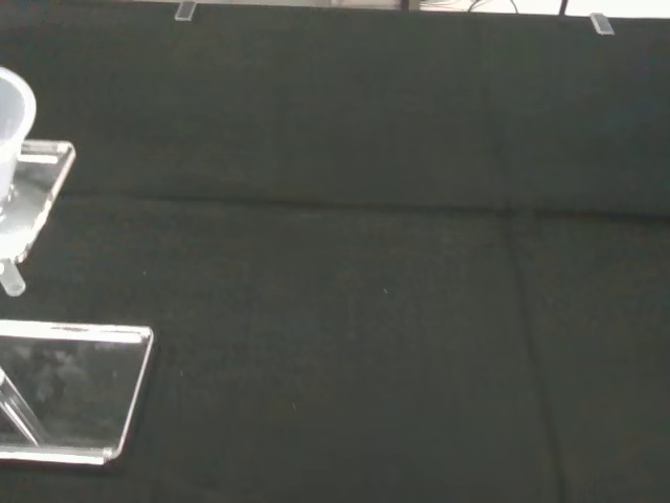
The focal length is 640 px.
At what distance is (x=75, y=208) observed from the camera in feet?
1.803

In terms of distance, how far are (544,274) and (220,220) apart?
10.67 inches

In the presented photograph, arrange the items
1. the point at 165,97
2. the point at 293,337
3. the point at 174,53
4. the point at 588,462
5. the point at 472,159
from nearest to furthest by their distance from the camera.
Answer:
the point at 588,462 < the point at 293,337 < the point at 472,159 < the point at 165,97 < the point at 174,53

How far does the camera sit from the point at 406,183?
57.9 centimetres

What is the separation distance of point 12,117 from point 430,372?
0.998 feet

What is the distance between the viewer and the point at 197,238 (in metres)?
0.529

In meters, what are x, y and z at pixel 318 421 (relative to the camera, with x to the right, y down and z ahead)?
(-0.013, 0.113, 0.426)

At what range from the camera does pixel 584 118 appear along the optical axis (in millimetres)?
648

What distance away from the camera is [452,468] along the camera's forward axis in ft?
1.338

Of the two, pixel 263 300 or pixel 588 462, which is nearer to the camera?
pixel 588 462

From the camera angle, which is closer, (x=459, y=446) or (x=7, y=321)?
(x=459, y=446)

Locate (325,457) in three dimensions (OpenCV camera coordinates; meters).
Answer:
(-0.008, 0.131, 0.410)

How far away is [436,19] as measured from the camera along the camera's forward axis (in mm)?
767

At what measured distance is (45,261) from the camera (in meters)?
0.510

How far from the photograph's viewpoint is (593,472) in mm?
409

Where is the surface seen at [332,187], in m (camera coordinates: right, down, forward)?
(-0.005, -0.059, 0.575)

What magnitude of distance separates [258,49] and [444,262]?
352mm

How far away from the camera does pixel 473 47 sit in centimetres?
72.8

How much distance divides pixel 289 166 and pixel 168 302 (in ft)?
0.586

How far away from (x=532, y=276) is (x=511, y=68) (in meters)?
0.293

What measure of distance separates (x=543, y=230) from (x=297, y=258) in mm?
211

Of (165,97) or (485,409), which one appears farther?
(165,97)

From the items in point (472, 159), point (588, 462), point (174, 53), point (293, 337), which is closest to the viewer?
point (588, 462)
